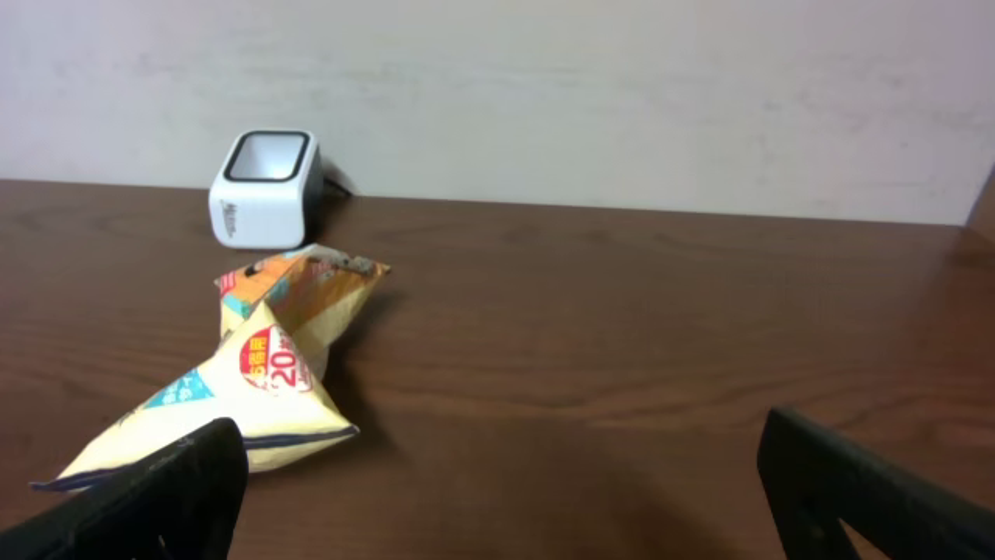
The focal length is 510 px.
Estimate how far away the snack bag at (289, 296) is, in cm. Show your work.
True span ≈ 8.6 cm
Endpoints: (229, 273), (349, 320)
Apparent span = √((349 − 229)² + (320 − 273)²) = 129 px
Depth = focal length × true span ÷ apparent span = 510 × 8.6 ÷ 129 = 34.0 cm
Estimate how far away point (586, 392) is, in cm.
33.8
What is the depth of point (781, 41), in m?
0.509
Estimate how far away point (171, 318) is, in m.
0.394
